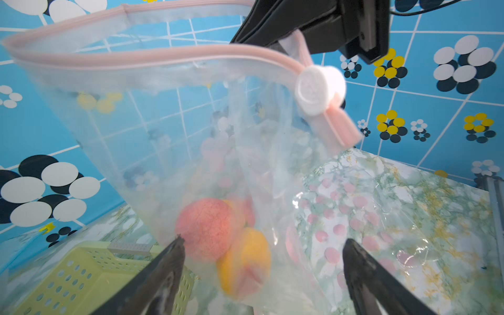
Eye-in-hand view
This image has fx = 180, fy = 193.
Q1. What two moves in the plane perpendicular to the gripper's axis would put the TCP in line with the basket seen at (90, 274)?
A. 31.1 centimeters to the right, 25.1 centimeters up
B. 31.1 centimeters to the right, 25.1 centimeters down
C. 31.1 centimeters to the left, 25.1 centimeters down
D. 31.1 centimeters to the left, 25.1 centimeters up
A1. C

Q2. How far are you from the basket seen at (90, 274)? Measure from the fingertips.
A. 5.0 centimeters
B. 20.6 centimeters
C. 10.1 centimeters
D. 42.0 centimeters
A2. D

